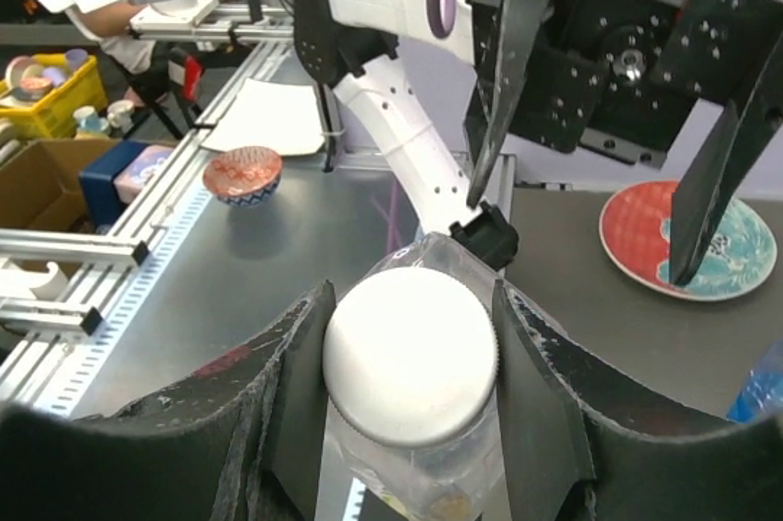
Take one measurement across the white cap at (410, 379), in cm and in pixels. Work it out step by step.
Physical size ≈ 3.8 cm
Edges: (410, 268), (410, 446)
Apparent size = 446 - 268 = 178 px
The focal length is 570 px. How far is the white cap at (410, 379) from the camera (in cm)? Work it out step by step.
Depth = focal length · physical size / apparent size = 570 · 3.8 / 178 = 12.2 cm
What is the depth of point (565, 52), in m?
0.281
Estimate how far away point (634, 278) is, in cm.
69.9
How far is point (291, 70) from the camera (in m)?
1.188
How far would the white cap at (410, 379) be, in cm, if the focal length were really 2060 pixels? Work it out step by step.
Depth = focal length · physical size / apparent size = 2060 · 3.8 / 178 = 44.0 cm
